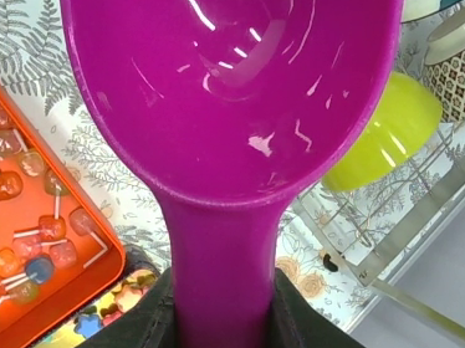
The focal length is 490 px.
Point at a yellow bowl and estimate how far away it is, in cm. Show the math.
Pixel: (405, 119)
Endpoints: (356, 188), (423, 86)
Size in the image = √((423 − 356)² + (188 − 86)²) = 122 px
Actual size ≈ 8.9 cm
Distance from the camera = focal length × actual size / size in the image = 490 × 8.9 / 122 = 35.7 cm
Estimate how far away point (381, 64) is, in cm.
8.7
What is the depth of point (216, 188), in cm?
9.5
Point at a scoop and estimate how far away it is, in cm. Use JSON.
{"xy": [231, 36], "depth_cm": 9.7}
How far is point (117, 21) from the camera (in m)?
0.093
